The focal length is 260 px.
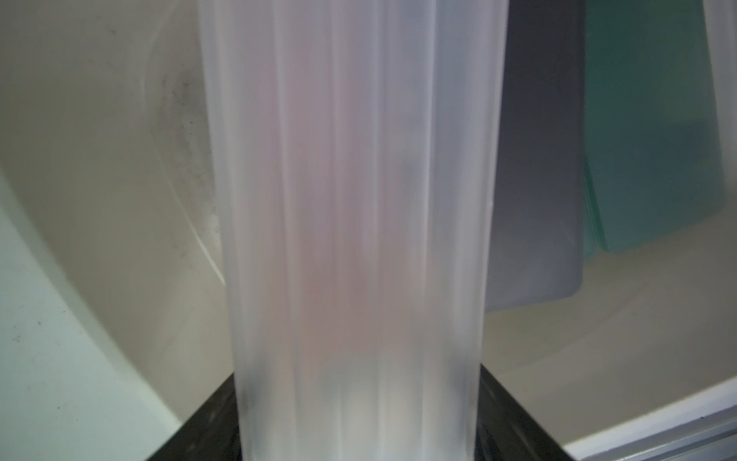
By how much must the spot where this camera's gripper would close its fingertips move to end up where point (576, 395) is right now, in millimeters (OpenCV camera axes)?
(111, 32, 40)

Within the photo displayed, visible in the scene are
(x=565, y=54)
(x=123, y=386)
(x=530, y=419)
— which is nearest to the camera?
(x=530, y=419)

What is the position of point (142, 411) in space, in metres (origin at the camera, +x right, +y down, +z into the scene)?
(-0.185, 0.143, 0.213)

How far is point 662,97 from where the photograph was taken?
0.459 feet

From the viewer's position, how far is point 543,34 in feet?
0.376

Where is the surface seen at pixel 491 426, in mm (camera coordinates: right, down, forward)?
(35, 51, 71)

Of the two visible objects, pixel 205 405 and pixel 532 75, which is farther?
pixel 532 75

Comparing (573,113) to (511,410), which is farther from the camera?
(573,113)

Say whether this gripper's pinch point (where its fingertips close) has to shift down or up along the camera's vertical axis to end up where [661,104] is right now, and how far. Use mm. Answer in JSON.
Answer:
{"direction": "up", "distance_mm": 114}

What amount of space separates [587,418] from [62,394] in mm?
368

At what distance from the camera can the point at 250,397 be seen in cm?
6.7

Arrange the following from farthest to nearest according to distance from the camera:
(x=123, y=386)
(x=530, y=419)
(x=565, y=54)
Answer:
1. (x=123, y=386)
2. (x=565, y=54)
3. (x=530, y=419)

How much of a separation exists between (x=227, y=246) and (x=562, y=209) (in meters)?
0.154

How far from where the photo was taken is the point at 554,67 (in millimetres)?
118

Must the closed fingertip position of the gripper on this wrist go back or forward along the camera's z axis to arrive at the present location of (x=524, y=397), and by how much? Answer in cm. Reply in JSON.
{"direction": "forward", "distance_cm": 4.8}

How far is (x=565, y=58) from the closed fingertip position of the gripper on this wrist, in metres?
0.154

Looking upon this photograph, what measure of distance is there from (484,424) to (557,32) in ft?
0.490

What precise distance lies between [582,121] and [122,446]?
397 millimetres

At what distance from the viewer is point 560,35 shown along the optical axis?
0.115m

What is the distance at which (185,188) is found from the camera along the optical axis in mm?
166

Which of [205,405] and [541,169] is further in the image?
[541,169]

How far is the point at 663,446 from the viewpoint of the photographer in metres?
0.217

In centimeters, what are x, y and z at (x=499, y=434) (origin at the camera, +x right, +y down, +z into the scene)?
(3.5, 5.1, 6.7)

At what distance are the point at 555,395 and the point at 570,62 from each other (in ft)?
0.515

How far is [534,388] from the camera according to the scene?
0.475 feet

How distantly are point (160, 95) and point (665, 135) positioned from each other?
0.292 meters

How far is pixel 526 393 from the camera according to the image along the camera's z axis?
144 mm
